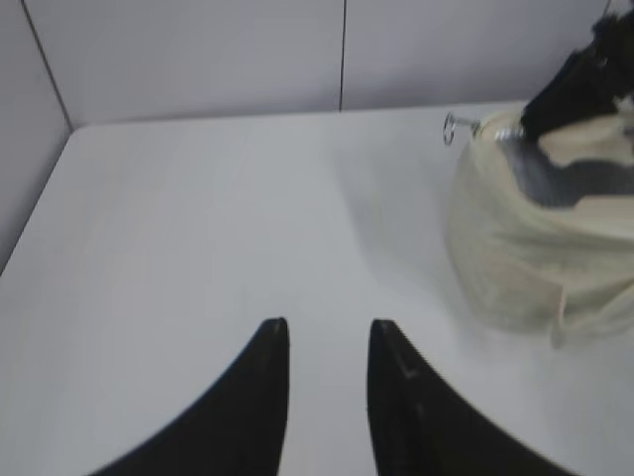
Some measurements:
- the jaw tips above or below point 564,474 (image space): above
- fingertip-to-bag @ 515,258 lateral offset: 0.15 meters right
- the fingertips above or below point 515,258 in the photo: below
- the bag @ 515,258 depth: 0.39 meters
